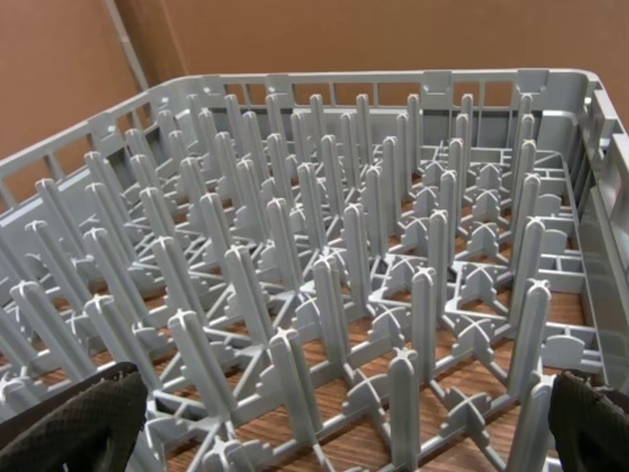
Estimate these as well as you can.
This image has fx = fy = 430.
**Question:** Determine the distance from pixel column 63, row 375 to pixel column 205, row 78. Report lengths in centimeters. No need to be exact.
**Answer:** They're about 39cm apart.

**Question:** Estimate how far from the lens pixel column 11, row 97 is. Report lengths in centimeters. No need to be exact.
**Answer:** Around 54cm.

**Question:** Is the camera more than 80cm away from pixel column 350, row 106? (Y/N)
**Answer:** N

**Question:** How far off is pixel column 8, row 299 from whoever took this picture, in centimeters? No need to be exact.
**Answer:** 38cm.

